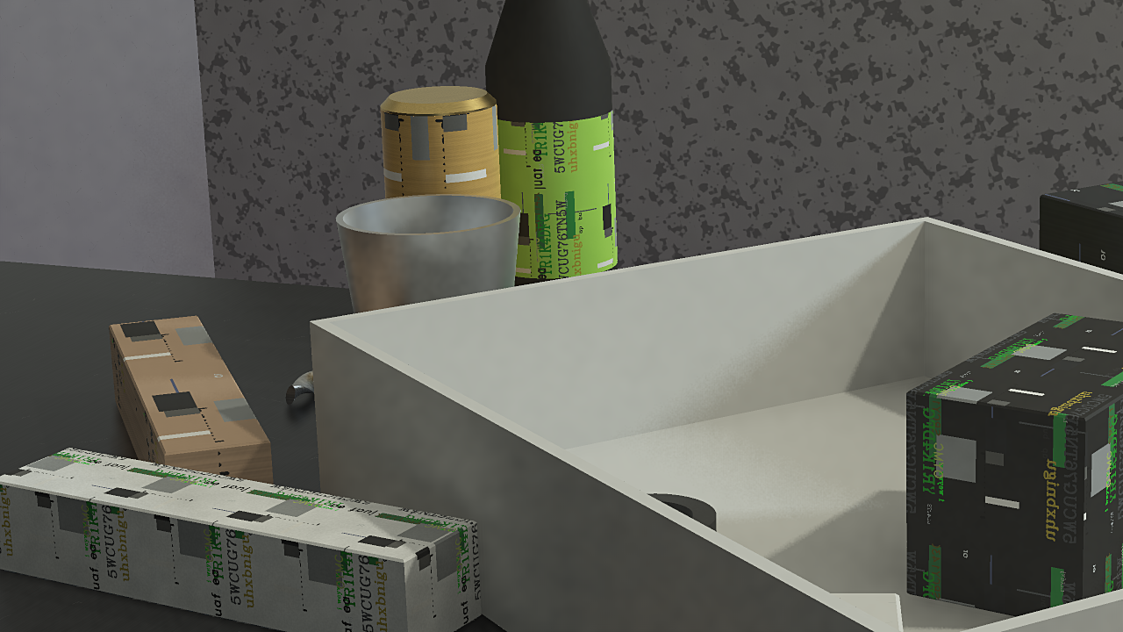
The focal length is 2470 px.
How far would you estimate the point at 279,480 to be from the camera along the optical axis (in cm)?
102.5

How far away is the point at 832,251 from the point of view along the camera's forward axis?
1083mm

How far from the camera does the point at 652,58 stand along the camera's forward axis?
1.612 metres

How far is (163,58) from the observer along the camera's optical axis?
3956 millimetres

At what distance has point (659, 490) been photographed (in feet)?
3.229

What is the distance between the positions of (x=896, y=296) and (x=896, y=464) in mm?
124

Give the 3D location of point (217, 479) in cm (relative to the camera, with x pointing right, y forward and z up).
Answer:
(-12.7, 91.6, -6.1)

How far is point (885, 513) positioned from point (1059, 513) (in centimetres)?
13.2

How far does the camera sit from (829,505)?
3.149ft

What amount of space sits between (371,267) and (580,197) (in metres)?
0.161

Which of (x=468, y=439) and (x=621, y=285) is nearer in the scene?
(x=468, y=439)

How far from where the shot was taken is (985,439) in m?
0.834

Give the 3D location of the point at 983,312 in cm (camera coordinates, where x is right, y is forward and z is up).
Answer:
(18.3, 107.6, 0.2)

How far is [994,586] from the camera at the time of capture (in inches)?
33.28

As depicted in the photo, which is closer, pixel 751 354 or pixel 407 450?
pixel 407 450

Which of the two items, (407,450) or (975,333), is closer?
(407,450)

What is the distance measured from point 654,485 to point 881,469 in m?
0.093
